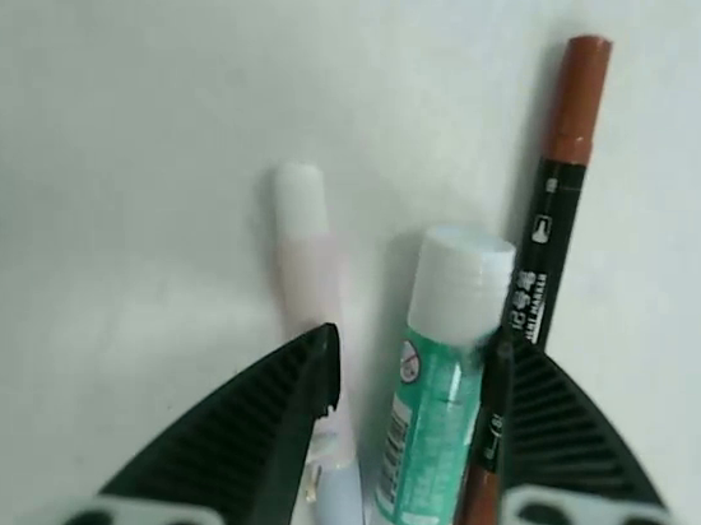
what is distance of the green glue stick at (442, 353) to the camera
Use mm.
Somewhere near 138 millimeters.
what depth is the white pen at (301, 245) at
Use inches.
I'd say 5.6 inches.
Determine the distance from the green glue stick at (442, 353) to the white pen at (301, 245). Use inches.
That's roughly 1.7 inches.
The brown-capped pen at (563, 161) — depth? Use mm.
134 millimeters or so.
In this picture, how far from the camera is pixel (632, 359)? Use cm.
Roughly 16.1 centimeters.
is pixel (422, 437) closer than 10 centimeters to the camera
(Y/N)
N
